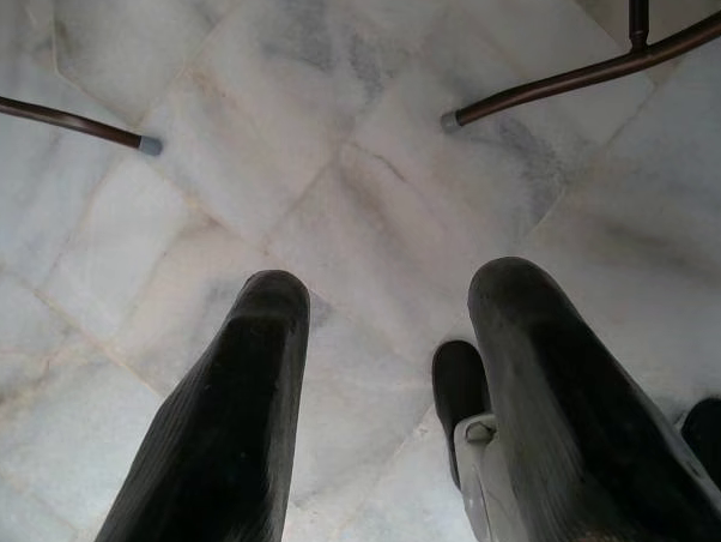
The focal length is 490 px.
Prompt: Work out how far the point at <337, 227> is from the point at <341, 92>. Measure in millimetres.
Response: 192 mm.

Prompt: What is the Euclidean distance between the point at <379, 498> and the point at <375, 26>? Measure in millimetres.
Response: 645 mm.

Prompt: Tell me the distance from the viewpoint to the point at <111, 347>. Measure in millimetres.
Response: 697 mm.

